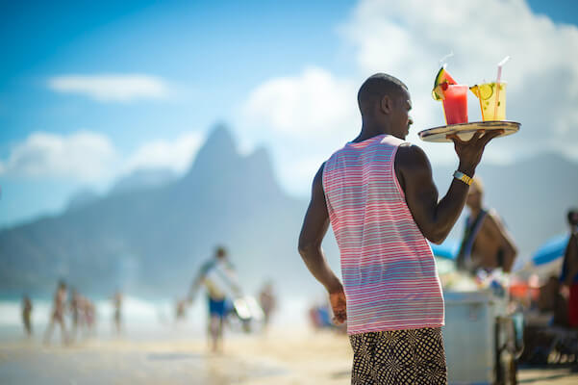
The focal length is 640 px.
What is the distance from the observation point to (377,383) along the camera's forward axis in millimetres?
2475

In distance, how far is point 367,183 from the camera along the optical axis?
2508 mm

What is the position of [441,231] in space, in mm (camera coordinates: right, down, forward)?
(563, 144, 2355)

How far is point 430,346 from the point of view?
2.42m

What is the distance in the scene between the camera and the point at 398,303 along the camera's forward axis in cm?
240

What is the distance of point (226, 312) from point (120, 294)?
1456 cm

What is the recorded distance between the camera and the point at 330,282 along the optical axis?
9.21 feet

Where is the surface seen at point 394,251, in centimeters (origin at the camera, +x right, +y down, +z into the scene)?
(40, 22, 242)

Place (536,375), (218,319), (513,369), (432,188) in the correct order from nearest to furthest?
(432,188) < (513,369) < (536,375) < (218,319)

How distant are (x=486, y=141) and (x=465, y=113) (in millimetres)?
200

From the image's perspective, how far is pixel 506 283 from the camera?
5.83 m

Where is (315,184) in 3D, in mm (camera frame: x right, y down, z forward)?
(118, -36, 2811)

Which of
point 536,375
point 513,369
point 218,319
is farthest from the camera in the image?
point 218,319

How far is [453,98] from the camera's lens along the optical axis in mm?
2693

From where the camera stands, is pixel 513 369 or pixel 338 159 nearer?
pixel 338 159

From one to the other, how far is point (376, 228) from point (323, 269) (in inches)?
17.0

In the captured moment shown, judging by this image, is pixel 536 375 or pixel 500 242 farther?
pixel 536 375

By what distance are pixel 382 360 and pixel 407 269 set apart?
371 millimetres

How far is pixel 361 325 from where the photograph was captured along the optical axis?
2506 millimetres

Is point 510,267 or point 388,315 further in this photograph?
point 510,267

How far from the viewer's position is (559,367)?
26.3 ft

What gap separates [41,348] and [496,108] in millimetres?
14450

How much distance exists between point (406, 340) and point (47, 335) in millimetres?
20086
